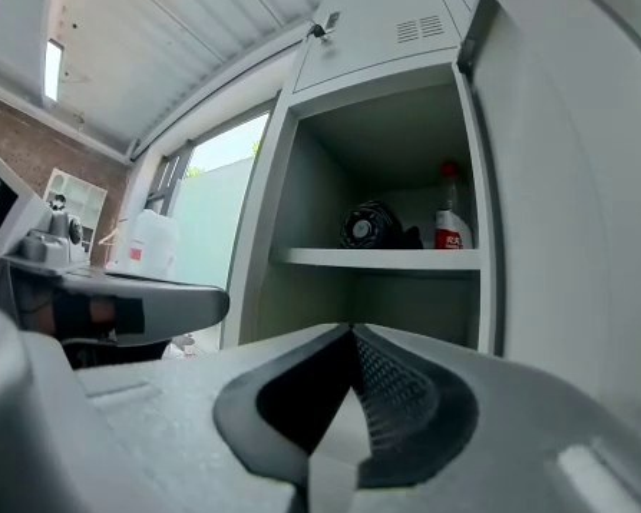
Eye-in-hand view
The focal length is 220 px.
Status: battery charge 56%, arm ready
Find the depth of the red-labelled bottle near (452, 229). Measure in inches. Tell me briefly.
=> I'd estimate 13.7 inches.
Please give distance of point (426, 82) from point (495, 151). Measure in inches. Tell me briefly.
=> Around 5.6 inches, point to point.
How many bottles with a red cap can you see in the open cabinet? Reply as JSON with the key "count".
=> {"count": 1}
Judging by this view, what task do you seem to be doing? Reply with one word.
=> Fetching
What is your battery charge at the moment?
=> My battery charge is 56%.
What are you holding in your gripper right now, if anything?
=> Nothing, it looks empty
Find the real distance, not the image one, between point (552, 241) and the red-labelled bottle near (452, 229). Measure in inches. Tell me briefly.
=> It's about 11.7 inches.
